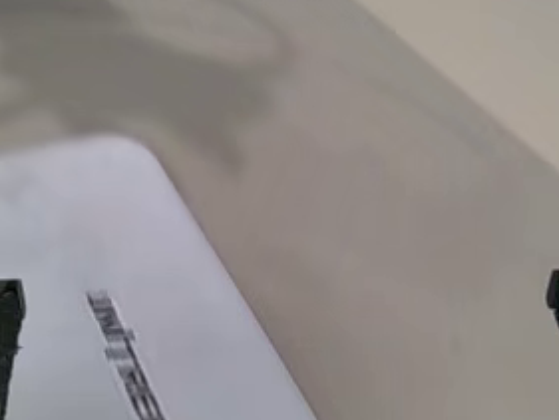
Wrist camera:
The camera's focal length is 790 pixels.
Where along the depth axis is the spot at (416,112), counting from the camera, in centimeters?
34.3 centimeters from the camera.
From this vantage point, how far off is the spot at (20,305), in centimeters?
I'd say 10.3 centimeters.
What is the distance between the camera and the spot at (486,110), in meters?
It's about 0.352 meters away.
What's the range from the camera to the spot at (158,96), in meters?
Roughly 0.328 meters.
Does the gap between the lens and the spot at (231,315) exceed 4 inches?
yes
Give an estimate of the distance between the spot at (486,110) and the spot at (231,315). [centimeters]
That's roughly 17.3 centimeters.
